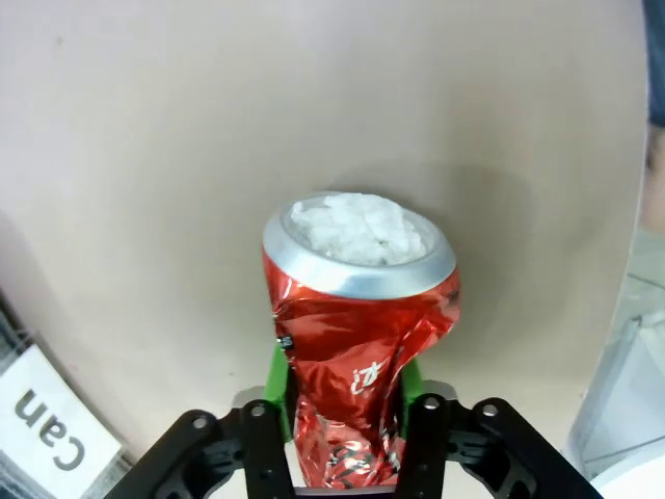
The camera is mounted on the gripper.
What's the distance from my viewpoint to the surface at (473, 269)? Report lengths in centimeters. Digits only. 13.0
Looking at this photo, is the surface at (156, 157) farther from the camera than the surface at (290, 274)? Yes or no? yes
Give an estimate of the distance between the surface at (156, 157) and the surface at (280, 464). Report lengths in centimeters. Digits only. 10.8
Which of the surface at (280, 464) and the surface at (233, 123) is the camera farther from? surface at (233, 123)
Q: distance between the surface at (290, 274) and the surface at (473, 269)? Report lengths in centimeters. Digits only. 7.4
